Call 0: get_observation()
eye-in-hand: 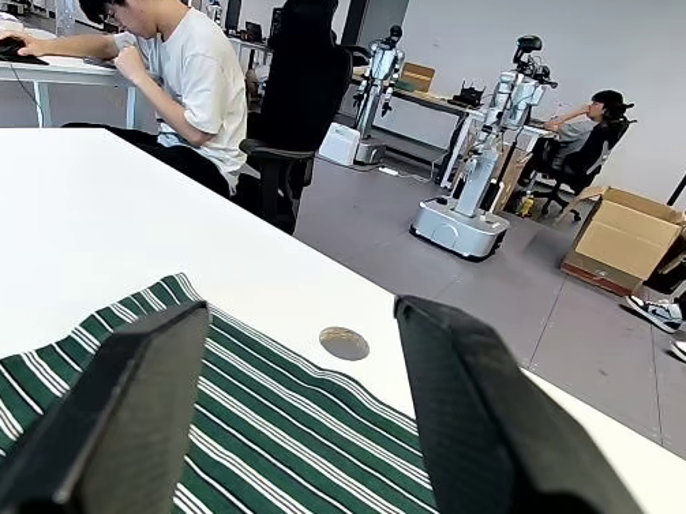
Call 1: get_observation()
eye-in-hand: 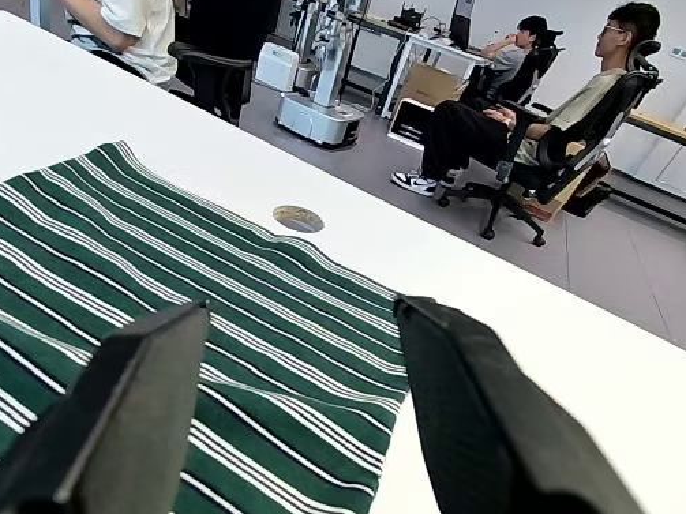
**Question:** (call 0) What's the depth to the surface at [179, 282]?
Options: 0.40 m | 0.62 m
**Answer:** 0.40 m

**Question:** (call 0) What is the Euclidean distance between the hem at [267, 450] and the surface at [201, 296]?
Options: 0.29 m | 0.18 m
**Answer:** 0.18 m

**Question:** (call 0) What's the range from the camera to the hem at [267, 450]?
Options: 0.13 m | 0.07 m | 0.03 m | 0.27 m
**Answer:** 0.27 m

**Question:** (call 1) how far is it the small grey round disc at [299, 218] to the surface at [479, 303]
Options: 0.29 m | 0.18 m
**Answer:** 0.18 m

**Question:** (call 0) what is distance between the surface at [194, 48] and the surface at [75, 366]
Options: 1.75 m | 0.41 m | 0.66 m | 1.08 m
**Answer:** 1.08 m

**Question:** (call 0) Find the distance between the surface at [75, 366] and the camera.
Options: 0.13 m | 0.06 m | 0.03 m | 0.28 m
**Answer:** 0.28 m

